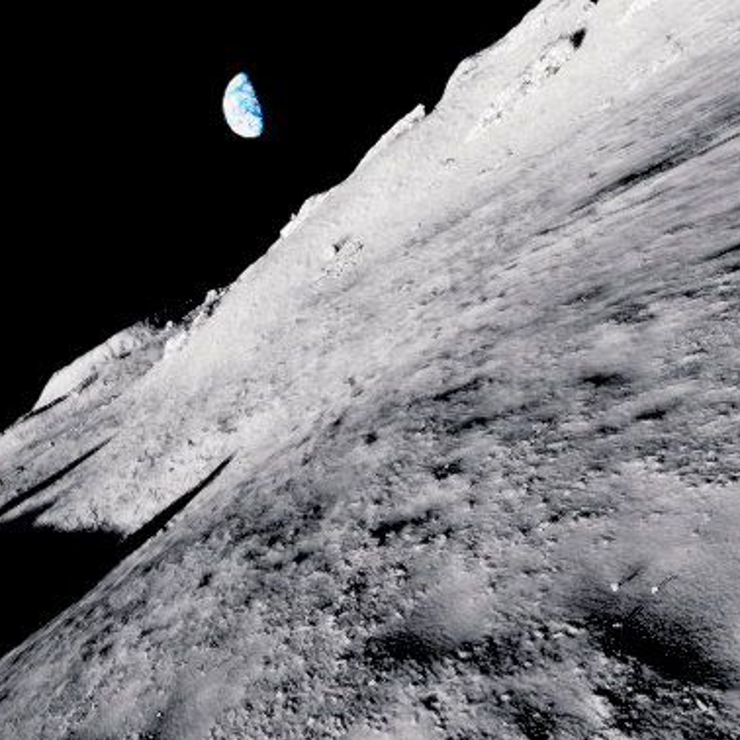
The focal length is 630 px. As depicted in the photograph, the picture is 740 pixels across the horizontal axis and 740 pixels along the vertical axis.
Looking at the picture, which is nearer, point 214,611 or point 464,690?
point 464,690

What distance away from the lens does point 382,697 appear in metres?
4.05

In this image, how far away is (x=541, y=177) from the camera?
1705 inches

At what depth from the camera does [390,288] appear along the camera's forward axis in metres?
44.3

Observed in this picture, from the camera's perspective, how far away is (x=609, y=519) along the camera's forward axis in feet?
15.1

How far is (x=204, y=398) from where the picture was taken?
58.9 metres

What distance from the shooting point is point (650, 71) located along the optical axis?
148 ft

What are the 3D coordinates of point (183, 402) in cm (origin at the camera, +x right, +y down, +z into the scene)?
(-2078, 376, 6735)

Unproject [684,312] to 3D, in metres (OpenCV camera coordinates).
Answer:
(3.57, -0.62, 7.63)

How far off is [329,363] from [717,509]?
34621mm

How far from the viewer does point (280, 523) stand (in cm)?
918

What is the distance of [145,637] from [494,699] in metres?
6.15

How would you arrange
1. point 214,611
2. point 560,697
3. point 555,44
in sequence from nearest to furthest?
point 560,697, point 214,611, point 555,44

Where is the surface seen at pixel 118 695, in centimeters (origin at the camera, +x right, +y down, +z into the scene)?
(-283, 366, 652)

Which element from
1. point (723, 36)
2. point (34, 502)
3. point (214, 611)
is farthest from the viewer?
point (34, 502)

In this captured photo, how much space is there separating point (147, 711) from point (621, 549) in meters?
4.66

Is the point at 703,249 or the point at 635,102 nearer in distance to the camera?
the point at 703,249

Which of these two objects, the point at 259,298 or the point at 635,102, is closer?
the point at 635,102

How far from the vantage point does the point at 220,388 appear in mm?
57773

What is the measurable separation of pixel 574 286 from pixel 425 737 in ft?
32.7

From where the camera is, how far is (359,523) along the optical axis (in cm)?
730

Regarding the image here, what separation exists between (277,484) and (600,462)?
324 inches

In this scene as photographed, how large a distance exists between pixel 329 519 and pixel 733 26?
146 ft
